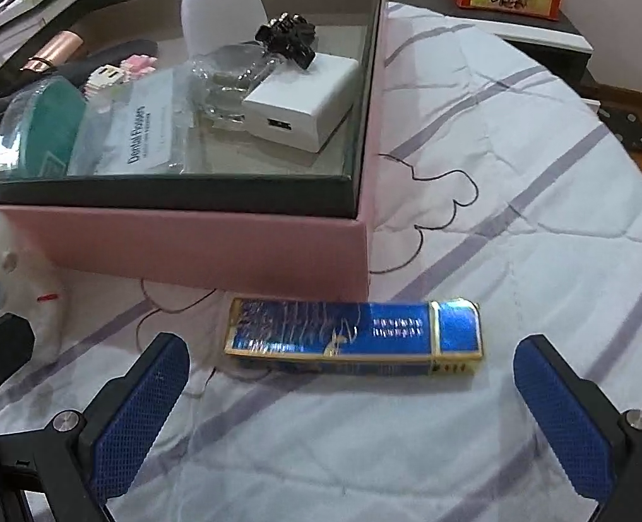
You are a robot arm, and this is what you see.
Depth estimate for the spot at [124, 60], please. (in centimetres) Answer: 20.3 cm
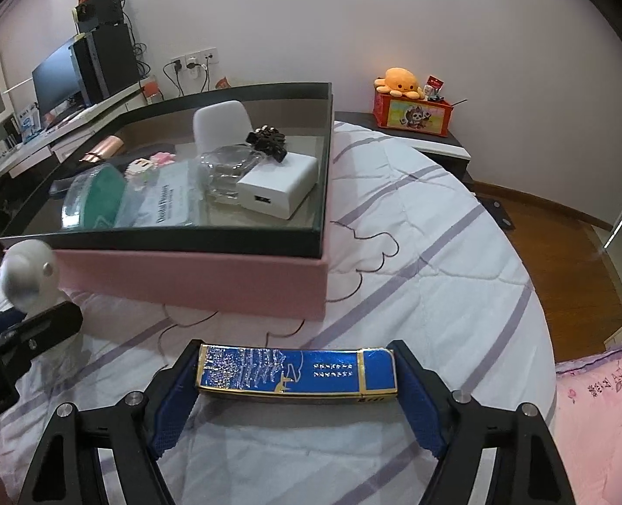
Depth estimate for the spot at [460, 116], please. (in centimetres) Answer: 113.2 cm
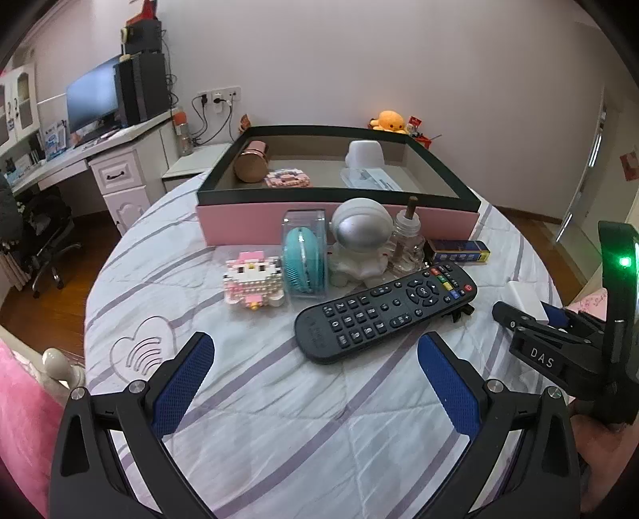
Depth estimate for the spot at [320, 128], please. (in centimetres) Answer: 37.0 cm
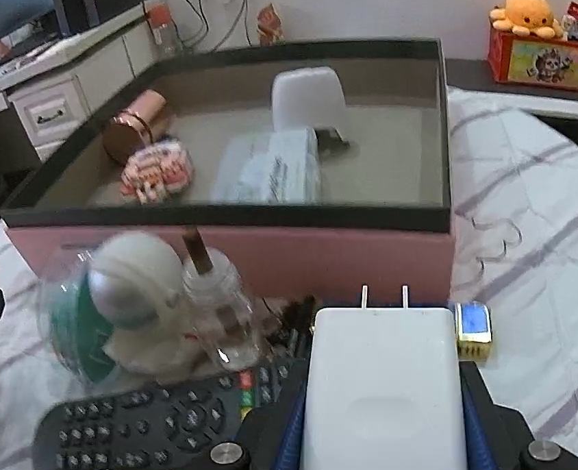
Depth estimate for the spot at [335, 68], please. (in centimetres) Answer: 35.6 cm
